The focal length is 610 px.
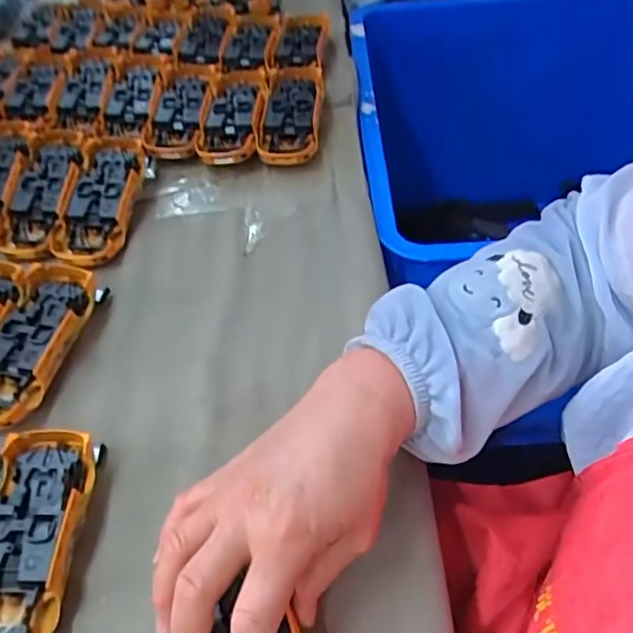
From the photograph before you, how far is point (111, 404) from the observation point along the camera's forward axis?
16.34 inches

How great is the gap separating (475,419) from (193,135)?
1.285 ft

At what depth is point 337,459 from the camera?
291 mm

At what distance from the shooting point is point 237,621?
0.262m

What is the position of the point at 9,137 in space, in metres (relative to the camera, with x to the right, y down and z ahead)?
(-0.285, -0.166, 0.570)

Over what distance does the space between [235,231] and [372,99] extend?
0.252 meters

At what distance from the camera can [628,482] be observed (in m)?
0.276

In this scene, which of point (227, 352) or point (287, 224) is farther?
point (287, 224)

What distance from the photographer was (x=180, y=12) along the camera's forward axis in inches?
30.51

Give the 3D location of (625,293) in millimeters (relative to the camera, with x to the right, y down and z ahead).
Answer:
(171, -13, 339)

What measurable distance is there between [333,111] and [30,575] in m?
0.492

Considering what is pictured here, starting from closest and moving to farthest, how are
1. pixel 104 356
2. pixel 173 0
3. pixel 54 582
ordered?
pixel 54 582
pixel 104 356
pixel 173 0

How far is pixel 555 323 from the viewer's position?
0.352m

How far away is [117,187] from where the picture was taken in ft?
1.740

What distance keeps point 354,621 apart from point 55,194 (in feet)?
1.370

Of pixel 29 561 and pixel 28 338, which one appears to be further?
pixel 28 338

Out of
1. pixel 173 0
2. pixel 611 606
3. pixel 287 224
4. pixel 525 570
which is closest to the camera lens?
pixel 611 606

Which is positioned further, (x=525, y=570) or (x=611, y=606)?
(x=525, y=570)

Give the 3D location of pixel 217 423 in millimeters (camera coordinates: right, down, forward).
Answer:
(-66, 71, 405)

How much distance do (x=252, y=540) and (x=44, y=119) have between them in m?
0.513

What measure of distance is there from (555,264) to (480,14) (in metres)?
0.610

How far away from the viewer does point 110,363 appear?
0.440m

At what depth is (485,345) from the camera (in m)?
0.338
